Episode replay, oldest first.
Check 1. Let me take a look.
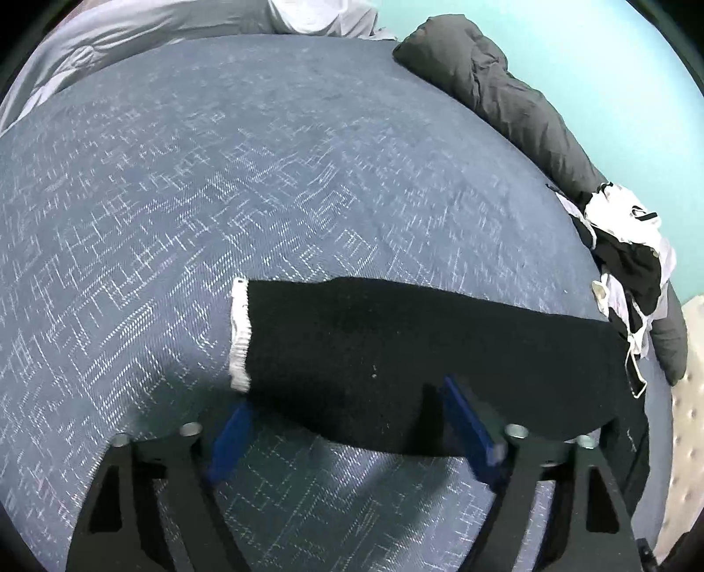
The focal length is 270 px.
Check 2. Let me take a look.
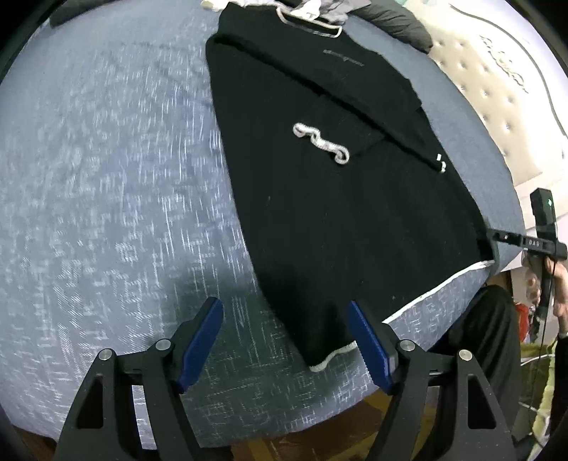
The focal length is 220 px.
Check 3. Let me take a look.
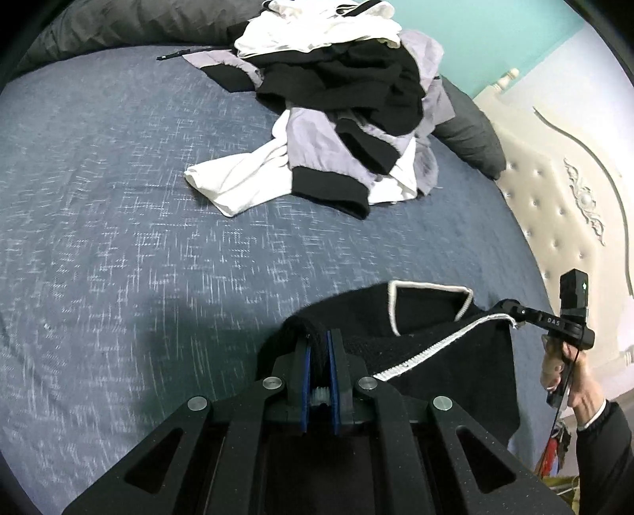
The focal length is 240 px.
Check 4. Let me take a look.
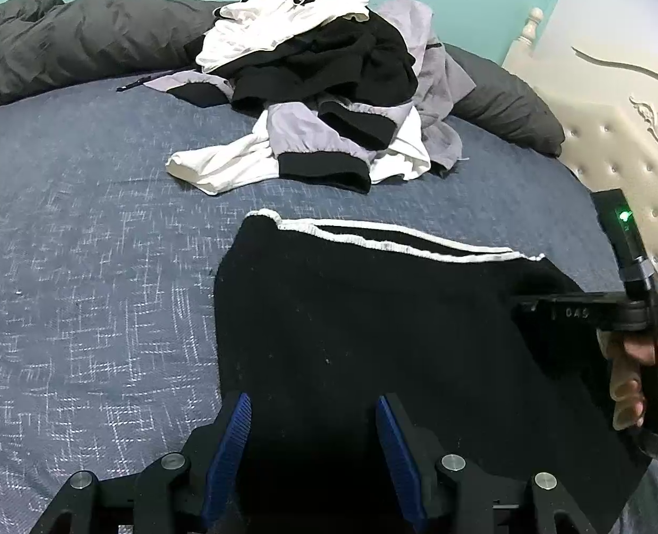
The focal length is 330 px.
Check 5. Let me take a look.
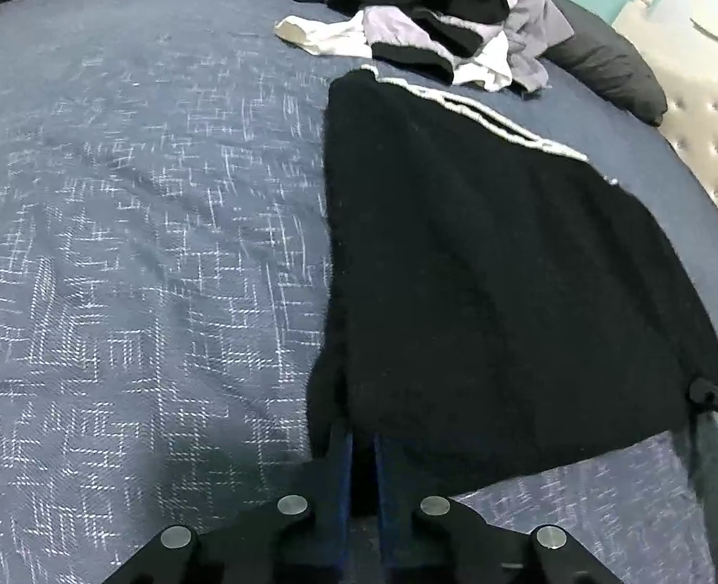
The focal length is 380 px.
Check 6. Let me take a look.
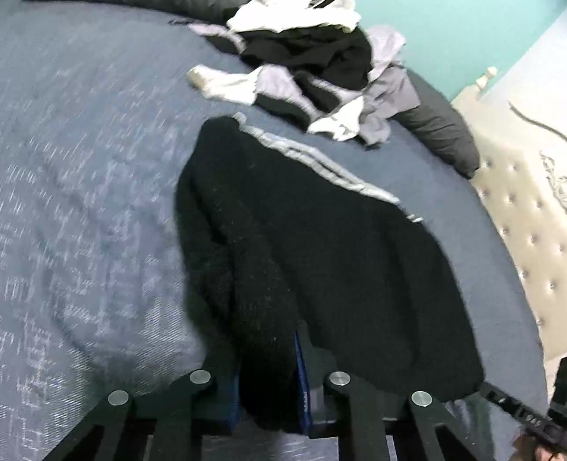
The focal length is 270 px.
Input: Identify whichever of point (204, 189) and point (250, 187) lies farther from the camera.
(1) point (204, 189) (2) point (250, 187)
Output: (2)
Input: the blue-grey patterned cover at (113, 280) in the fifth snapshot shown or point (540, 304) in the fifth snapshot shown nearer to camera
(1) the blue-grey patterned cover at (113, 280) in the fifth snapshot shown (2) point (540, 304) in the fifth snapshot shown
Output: (1)
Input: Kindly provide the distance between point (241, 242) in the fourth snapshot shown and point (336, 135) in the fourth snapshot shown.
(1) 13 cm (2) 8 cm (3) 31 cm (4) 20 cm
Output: (4)
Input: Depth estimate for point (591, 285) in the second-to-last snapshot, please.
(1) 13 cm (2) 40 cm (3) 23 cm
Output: (3)
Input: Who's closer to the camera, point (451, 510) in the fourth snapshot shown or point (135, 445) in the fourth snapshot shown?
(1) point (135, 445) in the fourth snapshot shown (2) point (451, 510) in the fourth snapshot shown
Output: (2)
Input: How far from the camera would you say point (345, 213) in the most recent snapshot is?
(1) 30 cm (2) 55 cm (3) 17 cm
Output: (1)
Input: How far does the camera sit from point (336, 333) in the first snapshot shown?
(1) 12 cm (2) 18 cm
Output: (1)
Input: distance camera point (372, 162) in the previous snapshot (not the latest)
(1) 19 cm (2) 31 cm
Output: (1)
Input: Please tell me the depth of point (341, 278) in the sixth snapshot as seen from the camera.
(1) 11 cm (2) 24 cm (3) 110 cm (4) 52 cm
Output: (2)
